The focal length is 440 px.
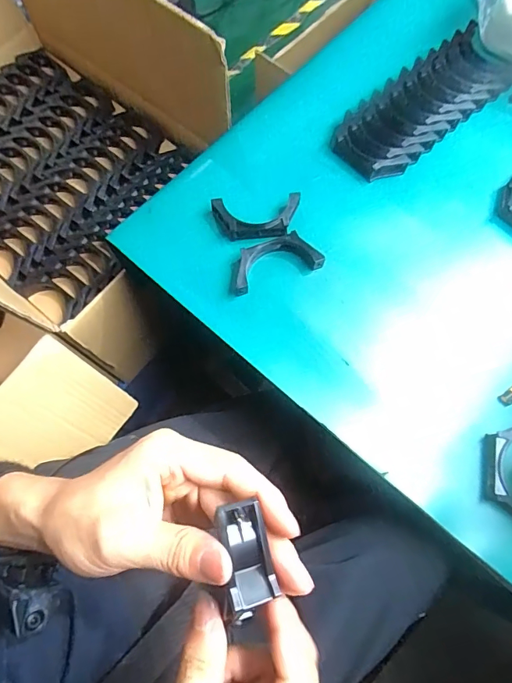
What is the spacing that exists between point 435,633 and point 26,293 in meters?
0.89

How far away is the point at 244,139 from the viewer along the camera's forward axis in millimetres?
509

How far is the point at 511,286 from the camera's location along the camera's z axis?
0.46 m

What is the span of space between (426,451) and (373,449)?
0.05 m

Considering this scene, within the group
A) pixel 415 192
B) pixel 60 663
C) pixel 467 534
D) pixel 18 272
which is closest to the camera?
pixel 60 663

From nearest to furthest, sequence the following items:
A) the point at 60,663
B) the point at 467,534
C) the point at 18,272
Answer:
the point at 60,663 → the point at 467,534 → the point at 18,272

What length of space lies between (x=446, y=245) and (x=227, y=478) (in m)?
0.38

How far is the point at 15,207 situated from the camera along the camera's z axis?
0.58 m

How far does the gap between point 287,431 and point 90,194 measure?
42.1 centimetres

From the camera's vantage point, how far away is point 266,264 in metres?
0.46

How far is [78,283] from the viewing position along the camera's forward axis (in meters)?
0.56

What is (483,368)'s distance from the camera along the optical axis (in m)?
0.43

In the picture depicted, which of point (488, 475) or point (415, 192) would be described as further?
point (415, 192)

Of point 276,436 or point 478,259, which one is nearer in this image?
point 478,259

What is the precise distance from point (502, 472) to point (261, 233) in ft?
1.06

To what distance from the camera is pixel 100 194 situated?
0.59 m

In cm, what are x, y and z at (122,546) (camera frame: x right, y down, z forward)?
(-6.1, 9.4, 19.6)

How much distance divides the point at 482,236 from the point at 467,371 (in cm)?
15.4

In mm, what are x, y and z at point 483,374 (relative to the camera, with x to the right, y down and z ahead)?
(223, 33, 427)

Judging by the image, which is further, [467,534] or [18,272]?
[18,272]

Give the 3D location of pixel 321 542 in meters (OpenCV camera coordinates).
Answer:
(0.067, 0.206, 0.438)

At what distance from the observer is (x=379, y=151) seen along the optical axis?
481mm

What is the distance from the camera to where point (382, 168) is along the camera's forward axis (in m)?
0.48
